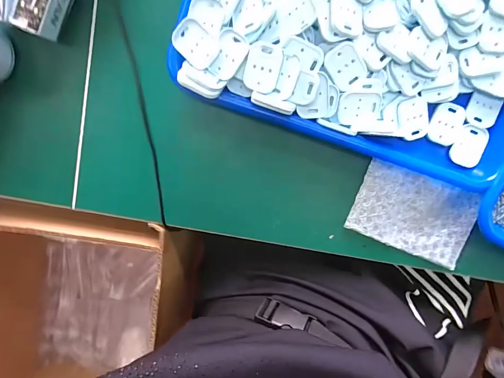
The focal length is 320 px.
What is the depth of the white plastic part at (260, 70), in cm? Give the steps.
Opposite edges: (270, 43), (256, 91)
Real size ≈ 4.4 cm
Apparent size = √((270 − 256)² + (91 − 43)²) = 50 px
Depth = focal length × real size ÷ apparent size = 320 × 4.4 ÷ 50 = 28.2 cm
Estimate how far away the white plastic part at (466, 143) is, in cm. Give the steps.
Opposite edges: (477, 127), (459, 166)
Real size ≈ 4.2 cm
Apparent size = √((477 − 459)² + (166 − 127)²) = 43 px
Depth = focal length × real size ÷ apparent size = 320 × 4.2 ÷ 43 = 31.3 cm
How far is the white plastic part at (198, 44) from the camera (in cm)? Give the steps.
Opposite edges: (174, 29), (215, 57)
Real size ≈ 4.3 cm
Apparent size = √((215 − 174)² + (57 − 29)²) = 50 px
Depth = focal length × real size ÷ apparent size = 320 × 4.3 ÷ 50 = 27.5 cm
